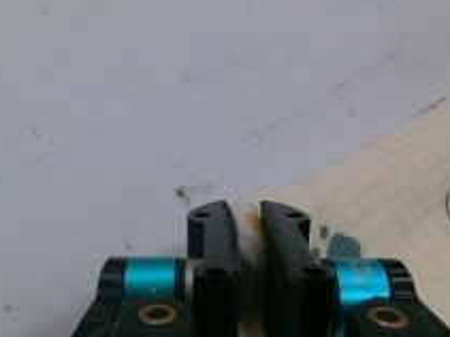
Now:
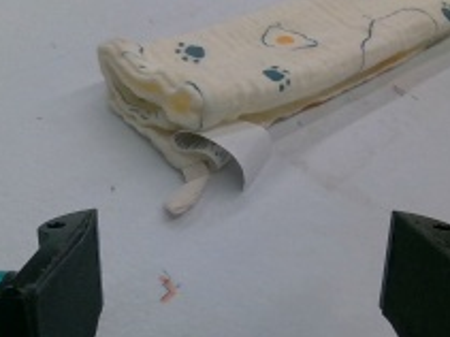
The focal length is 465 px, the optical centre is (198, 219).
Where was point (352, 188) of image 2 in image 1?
out of view
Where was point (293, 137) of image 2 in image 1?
hidden
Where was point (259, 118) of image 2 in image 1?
hidden
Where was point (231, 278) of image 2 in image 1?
out of view
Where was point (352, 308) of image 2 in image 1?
out of view
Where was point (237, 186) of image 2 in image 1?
out of view
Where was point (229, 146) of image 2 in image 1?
out of view
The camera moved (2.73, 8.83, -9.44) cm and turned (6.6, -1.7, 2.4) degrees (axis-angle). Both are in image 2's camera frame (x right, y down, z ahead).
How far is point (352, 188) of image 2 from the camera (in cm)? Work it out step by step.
Match in image 1: out of view, so can't triangulate
Depth ≈ 21.6 cm
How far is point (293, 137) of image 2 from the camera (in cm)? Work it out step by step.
Match in image 1: hidden, so can't triangulate
Depth ≈ 23.5 cm
